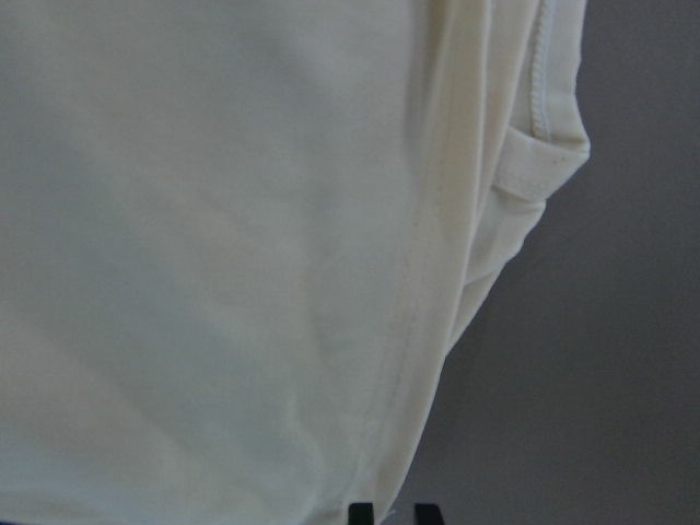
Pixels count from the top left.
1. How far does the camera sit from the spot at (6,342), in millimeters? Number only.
135
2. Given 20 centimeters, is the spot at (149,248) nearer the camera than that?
Yes
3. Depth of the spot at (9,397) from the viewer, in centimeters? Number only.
13.5
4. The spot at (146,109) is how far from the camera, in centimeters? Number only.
13.3
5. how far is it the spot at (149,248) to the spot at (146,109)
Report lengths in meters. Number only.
0.037
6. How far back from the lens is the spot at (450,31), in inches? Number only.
5.9
